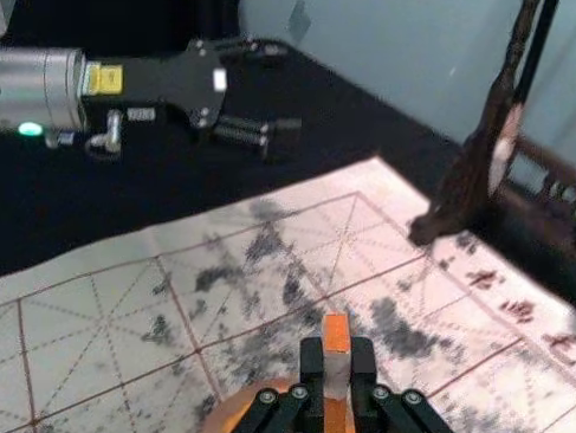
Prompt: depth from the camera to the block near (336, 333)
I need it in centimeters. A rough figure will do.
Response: 15 centimeters.

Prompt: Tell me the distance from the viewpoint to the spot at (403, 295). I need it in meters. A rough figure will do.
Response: 0.35 meters.

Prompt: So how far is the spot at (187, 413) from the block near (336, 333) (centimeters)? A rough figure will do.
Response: 17 centimeters.

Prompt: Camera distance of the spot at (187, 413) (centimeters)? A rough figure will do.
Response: 28 centimeters.

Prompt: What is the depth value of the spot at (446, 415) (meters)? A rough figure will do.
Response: 0.27 meters.

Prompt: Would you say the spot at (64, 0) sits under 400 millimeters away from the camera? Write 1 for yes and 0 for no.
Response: 0

